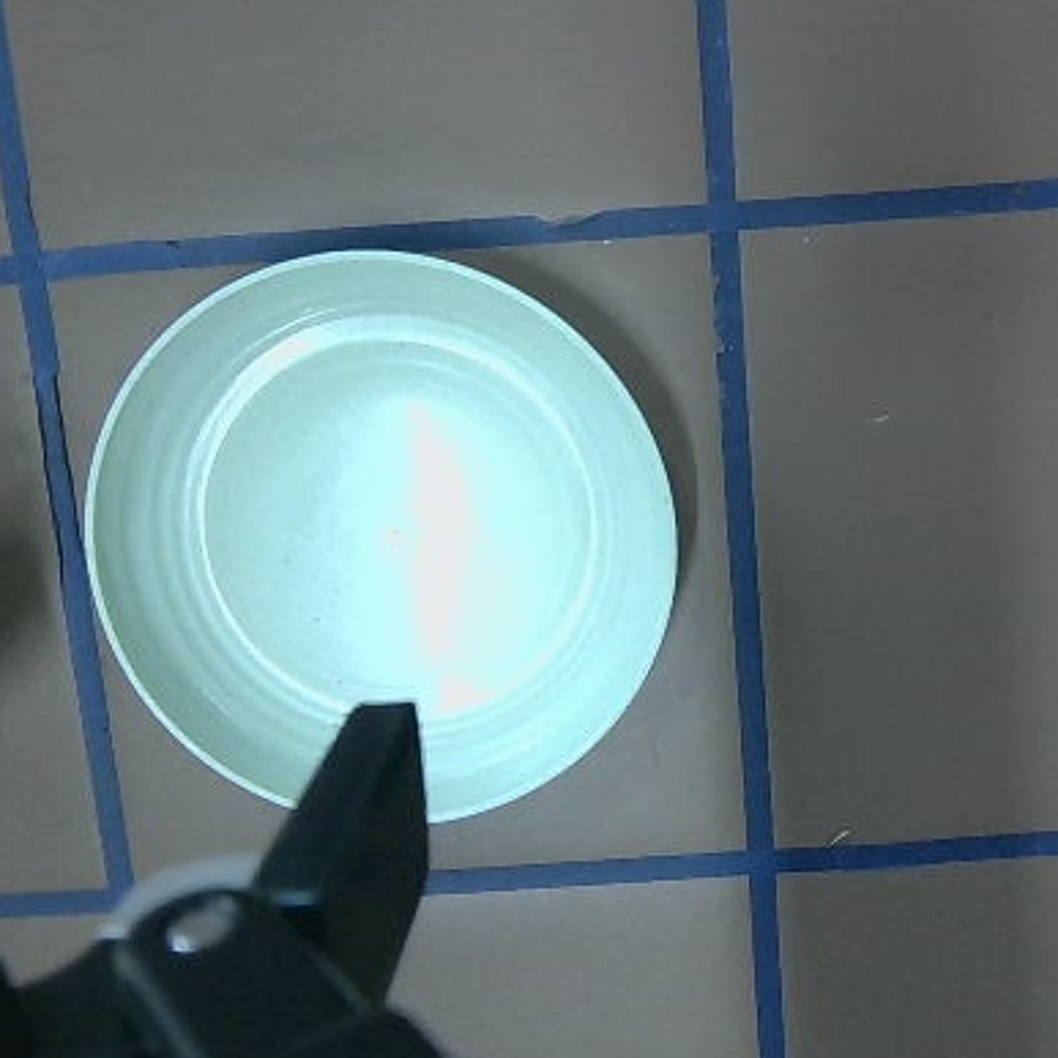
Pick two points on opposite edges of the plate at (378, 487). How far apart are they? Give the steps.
True size: about 19.9 cm
Edge pixels: (89, 501), (676, 563)
Size in pixels = sqrt((676 - 89)^2 + (563 - 501)^2) = 590 px
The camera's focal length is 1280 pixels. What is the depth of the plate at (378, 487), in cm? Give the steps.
Distance from the camera = focal length * true size / size in pixels = 1280 * 19.9 / 590 = 43.2 cm
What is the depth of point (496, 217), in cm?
43.6
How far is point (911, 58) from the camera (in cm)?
42.7
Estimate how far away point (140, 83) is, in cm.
42.9
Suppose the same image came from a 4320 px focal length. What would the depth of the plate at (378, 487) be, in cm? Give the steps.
Distance from the camera = focal length * true size / size in pixels = 4320 * 19.9 / 590 = 145.7 cm
